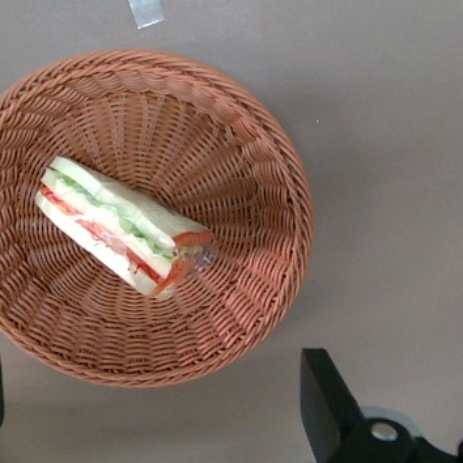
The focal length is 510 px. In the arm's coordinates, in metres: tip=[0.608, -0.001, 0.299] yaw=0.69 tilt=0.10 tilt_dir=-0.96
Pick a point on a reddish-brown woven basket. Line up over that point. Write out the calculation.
Reddish-brown woven basket: at (160, 122)
Where the gripper would land: (172, 145)
Error right in the picture: about -0.009 m
Error up in the picture: about 0.020 m
Picture right, in the arm's axes = (cos(yaw), sin(yaw)) = (cos(0.69), sin(0.69)) = (0.771, 0.637)
Picture up, in the arm's axes = (-sin(yaw), cos(yaw)) = (-0.637, 0.771)
Move = error right * picture right + error up * picture up = -0.009 * (0.771, 0.637) + 0.020 * (-0.637, 0.771) = (-0.020, 0.010) m
Goal = tip + move = (0.608, -0.001) + (-0.020, 0.010) = (0.588, 0.009) m
Length of the move = sqrt((-0.020)^2 + 0.010^2) = 0.022 m
Lined up before moving (within 0.02 m)? 0.022 >= 0.02, so no
